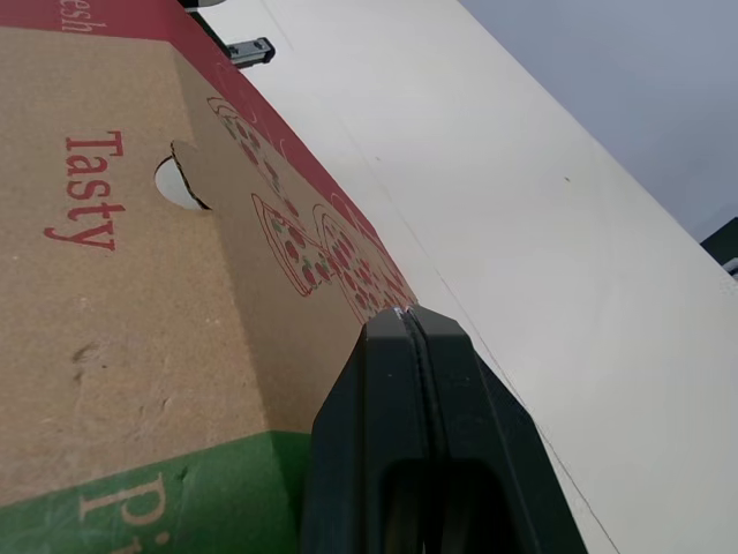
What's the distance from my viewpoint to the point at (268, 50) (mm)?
About 284 mm
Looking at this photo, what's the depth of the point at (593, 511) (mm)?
About 306 mm
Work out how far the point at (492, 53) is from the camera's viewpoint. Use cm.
About 68.5 cm
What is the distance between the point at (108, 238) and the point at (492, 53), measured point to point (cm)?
About 72.3 cm
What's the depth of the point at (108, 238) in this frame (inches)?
About 3.5 in
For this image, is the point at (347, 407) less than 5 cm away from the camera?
Nope
